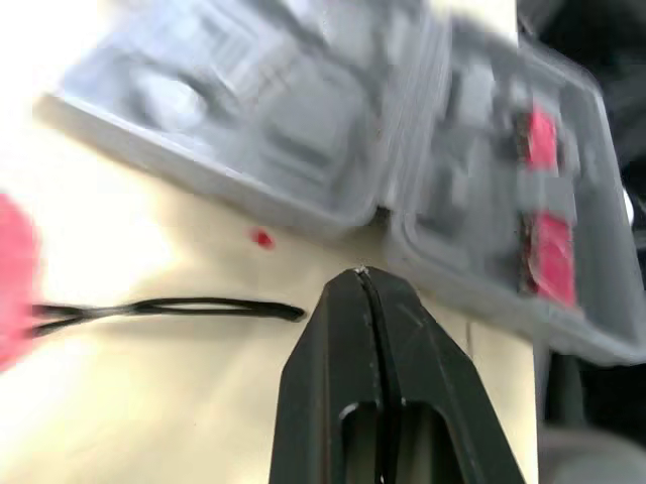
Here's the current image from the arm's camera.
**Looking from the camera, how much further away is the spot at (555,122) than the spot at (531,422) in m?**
I'd say 0.077 metres.

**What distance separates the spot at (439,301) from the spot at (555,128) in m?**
Around 0.129 metres, point to point.

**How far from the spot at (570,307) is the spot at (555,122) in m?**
Approximately 0.116 metres.

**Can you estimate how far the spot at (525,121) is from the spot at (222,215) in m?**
They're about 0.163 metres apart.

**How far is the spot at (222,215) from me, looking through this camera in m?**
It's roughly 0.130 metres from the lens.

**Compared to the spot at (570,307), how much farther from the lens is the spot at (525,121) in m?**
Looks like 0.060 metres.

